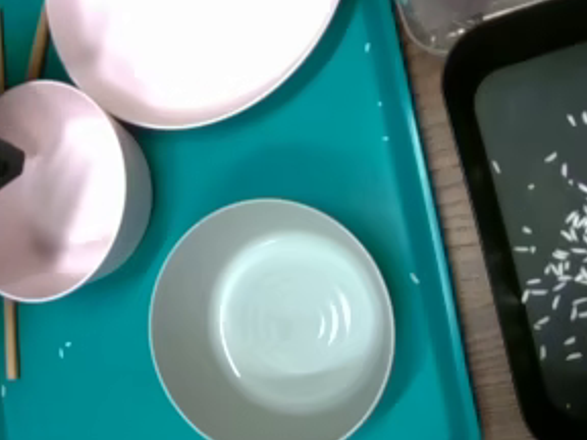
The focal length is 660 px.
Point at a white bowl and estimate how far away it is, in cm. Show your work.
Location: (272, 331)
Edges: (149, 331), (392, 331)
Size in pixels = 392 − 149 = 243 px
Physical size ≈ 11.7 cm
Depth = focal length × physical size / size in pixels = 660 × 11.7 / 243 = 31.8 cm
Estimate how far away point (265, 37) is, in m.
0.352
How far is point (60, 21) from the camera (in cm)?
38.6
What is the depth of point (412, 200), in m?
0.321
